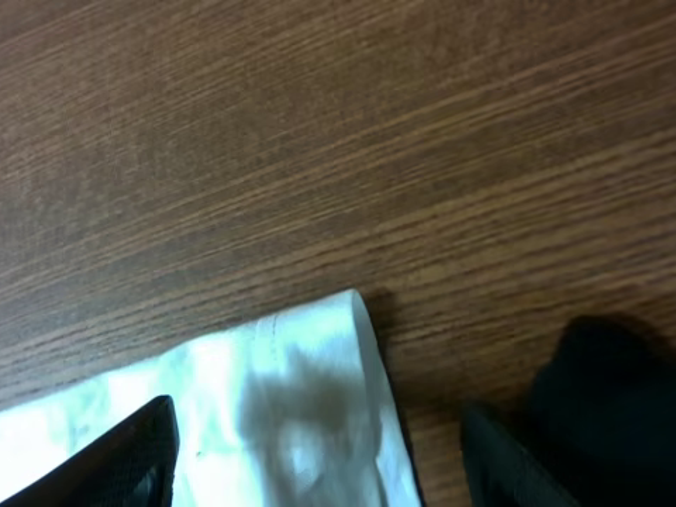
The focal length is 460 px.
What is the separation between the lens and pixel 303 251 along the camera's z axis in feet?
0.408

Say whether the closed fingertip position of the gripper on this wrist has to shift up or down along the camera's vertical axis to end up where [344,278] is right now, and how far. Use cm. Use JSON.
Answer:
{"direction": "up", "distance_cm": 2.8}

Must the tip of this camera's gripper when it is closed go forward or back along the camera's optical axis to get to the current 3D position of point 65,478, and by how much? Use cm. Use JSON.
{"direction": "back", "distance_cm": 3.5}

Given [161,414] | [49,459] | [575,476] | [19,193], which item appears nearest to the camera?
[575,476]

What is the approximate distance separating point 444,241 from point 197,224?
7.1cm

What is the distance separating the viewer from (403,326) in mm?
113

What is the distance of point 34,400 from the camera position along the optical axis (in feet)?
0.441

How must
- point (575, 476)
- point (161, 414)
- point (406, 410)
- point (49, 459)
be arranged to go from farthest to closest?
1. point (49, 459)
2. point (406, 410)
3. point (161, 414)
4. point (575, 476)

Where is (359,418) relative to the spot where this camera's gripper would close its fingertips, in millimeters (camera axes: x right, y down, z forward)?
(7, 5, 14)

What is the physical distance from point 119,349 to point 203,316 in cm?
2.9

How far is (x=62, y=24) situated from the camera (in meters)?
0.173

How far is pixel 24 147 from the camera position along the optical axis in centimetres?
16.2

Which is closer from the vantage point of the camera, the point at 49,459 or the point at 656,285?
the point at 656,285

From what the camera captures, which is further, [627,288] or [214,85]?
[214,85]

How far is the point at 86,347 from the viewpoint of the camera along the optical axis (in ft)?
0.441

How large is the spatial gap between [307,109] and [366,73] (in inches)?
0.79

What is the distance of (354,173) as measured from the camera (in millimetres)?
126

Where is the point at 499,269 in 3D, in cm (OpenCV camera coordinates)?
(3.9, 0.4, 11.1)

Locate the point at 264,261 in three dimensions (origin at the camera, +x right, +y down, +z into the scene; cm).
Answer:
(-2.1, 0.2, 12.7)

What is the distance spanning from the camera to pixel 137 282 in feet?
0.444

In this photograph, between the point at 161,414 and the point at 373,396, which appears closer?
the point at 161,414

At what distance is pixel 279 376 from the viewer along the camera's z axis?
0.115 meters

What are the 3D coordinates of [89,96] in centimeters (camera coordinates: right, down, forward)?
(-8.9, -5.6, 16.0)

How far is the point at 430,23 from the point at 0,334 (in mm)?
165

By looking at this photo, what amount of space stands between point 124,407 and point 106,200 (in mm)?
65

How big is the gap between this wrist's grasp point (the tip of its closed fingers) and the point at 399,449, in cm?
2.2
